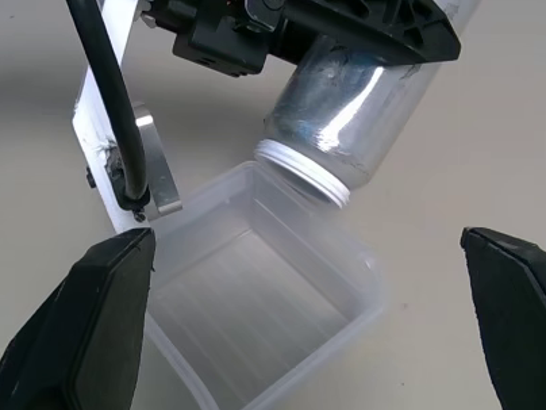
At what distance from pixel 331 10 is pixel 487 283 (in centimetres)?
12.2

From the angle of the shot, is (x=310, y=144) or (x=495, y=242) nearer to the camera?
(x=495, y=242)

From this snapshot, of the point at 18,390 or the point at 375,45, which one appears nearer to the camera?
the point at 18,390

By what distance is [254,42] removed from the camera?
206mm

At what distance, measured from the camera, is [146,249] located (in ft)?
0.380

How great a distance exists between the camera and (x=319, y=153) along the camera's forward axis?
0.716 feet

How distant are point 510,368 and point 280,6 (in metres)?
0.141

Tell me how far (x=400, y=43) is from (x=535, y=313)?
5.55 inches

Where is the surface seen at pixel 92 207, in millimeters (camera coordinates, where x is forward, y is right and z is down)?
(315, -108, 2)

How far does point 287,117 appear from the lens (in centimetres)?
22.6

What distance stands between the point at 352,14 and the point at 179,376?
0.590ft

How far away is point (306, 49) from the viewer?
0.238 m

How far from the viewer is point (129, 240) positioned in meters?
0.111

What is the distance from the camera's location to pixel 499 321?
105 millimetres

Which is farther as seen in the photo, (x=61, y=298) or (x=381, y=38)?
(x=381, y=38)

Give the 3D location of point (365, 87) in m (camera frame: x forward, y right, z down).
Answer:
(0.218, 0.037, -0.048)

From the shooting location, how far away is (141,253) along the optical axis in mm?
112

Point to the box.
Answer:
(262,303)
